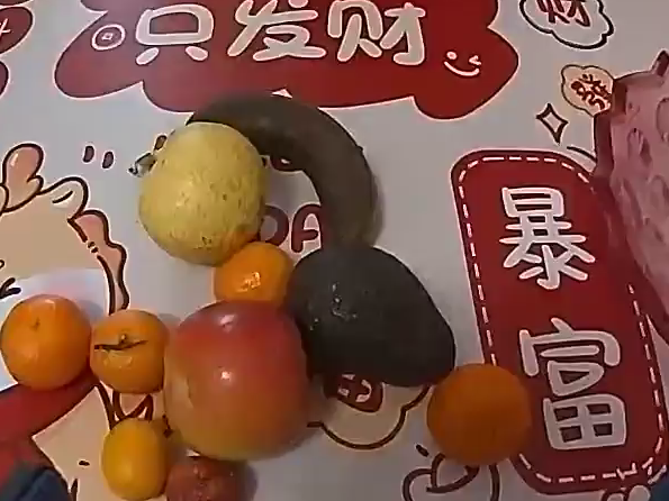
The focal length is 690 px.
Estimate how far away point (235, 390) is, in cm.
26.6
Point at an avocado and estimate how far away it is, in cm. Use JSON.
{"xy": [364, 316], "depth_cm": 29.6}
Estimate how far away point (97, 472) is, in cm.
29.4
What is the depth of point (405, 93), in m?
0.435
